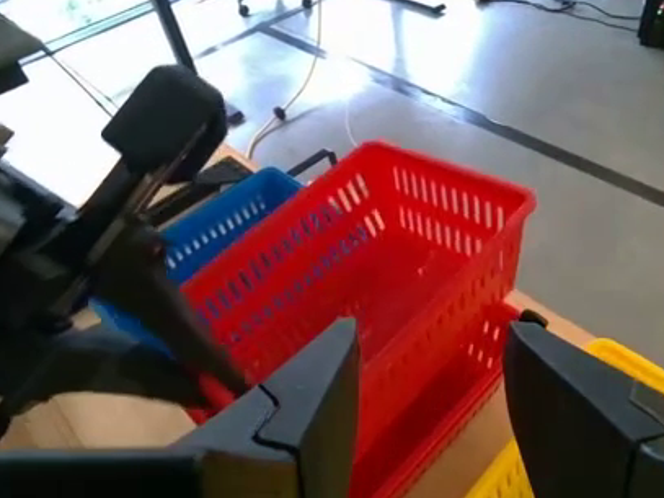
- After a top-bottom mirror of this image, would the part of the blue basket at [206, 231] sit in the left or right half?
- left
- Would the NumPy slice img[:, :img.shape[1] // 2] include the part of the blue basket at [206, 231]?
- yes
